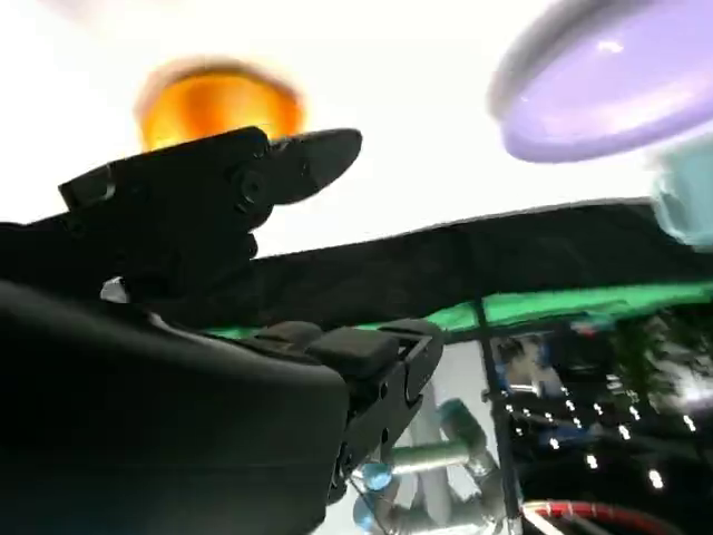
Q1. How far back from the lens is the surface at (574, 496)?
A1. 4522 millimetres

Q2. How far is it from the surface at (574, 496) over to the orange bread at (218, 103)?
A2. 5461 millimetres

Q3. How far back from the lens is the orange bread at (218, 103)?
A3. 249 millimetres

Q4. Give me the depth of the surface at (484, 509).
A4. 1502 millimetres

Q5. In terms of distance from the camera, by what margin does the surface at (697, 334) exceed the surface at (448, 191)?
A5. 3034 millimetres

Q6. Between the surface at (697, 334) and the surface at (358, 126), what's the distance?
A6. 4270 millimetres

Q7. What is the direct line distance between the surface at (448, 191) and the surface at (484, 509)?
A7. 1418 millimetres

Q8. Which is closest to the camera between the surface at (358, 126) and the surface at (410, 264)?
A8. the surface at (358, 126)

